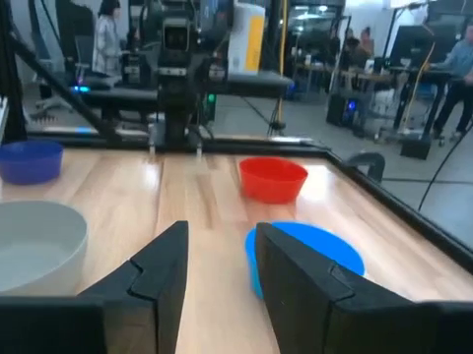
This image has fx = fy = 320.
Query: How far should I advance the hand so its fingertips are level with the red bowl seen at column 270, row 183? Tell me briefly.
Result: 385 millimetres from the fingertips.
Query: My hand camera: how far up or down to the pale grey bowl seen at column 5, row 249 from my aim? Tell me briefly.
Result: Just 143 millimetres down.
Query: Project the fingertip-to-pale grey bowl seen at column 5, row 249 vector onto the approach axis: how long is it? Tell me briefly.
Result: It's 210 millimetres.
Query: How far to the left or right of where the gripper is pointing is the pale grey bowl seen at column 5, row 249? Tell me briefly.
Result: Estimate: 227 millimetres to the left.
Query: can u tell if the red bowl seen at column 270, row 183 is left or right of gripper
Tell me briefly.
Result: Right, no doubt.
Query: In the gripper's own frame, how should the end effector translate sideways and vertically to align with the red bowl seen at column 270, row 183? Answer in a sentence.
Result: The gripper should go 105 millimetres to the right and 131 millimetres down.
